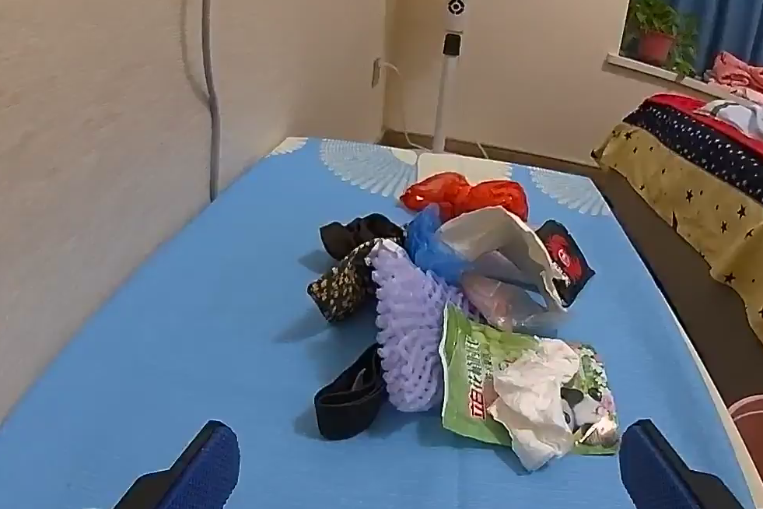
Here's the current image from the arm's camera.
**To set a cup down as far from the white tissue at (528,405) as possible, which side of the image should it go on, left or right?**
left

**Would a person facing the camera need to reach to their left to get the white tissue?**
yes

